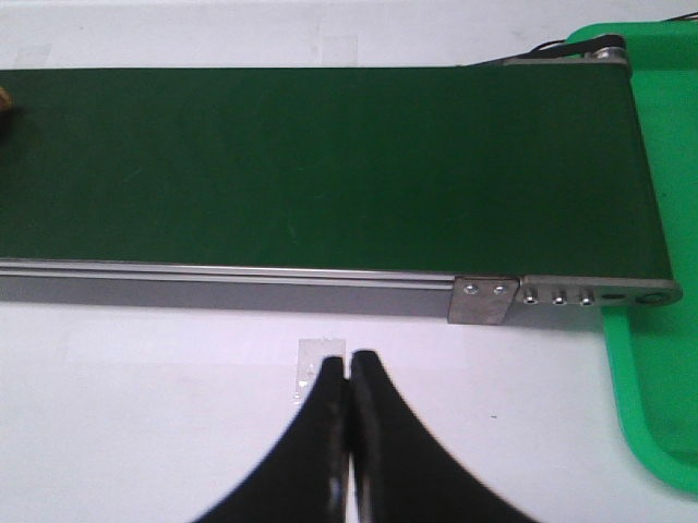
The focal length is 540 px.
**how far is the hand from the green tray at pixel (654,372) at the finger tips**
Roughly 27.4 centimeters

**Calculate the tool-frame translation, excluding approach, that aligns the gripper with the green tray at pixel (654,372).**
Right 17.8 centimeters / down 10.9 centimeters

